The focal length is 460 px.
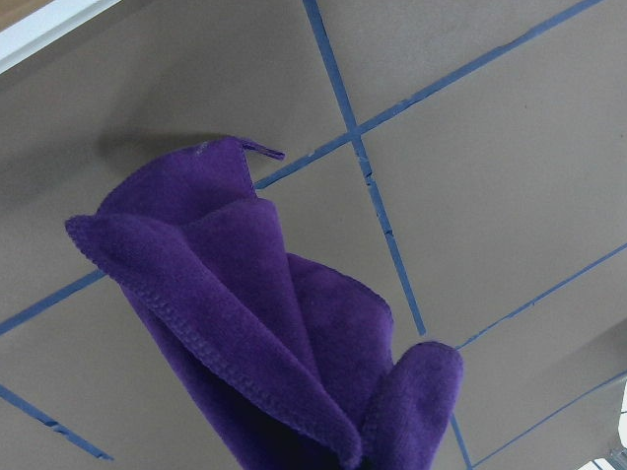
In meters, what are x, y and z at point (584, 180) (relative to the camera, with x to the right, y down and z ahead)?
(0.343, -0.069, 0.580)

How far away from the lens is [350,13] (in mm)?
363

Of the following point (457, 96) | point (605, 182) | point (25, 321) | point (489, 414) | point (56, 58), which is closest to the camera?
point (56, 58)

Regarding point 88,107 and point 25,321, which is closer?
point 88,107

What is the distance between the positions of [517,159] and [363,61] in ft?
0.77

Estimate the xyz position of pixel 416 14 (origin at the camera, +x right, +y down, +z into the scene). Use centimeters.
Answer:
(8.6, -18.5, 38.4)

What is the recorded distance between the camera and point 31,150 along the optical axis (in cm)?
32.7

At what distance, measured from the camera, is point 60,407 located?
45.3 centimetres

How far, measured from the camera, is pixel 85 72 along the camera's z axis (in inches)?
12.42

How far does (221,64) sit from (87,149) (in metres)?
0.12

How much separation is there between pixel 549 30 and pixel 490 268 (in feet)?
0.95

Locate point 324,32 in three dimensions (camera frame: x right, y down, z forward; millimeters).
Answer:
(9, -161, 364)

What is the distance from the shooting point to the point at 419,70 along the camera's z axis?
0.41 m

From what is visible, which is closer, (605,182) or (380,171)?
(380,171)

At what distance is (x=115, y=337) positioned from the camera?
17.12 inches

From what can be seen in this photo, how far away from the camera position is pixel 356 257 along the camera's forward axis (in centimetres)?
50.2

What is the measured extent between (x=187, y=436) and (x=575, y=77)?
1.944 ft

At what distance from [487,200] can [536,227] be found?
0.11 meters

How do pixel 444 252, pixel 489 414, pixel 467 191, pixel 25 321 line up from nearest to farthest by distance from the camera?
1. pixel 25 321
2. pixel 467 191
3. pixel 444 252
4. pixel 489 414

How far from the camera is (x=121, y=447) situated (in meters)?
0.51

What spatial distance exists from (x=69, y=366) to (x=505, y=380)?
0.67 meters

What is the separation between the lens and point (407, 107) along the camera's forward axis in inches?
16.84

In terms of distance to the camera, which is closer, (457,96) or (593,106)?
(457,96)
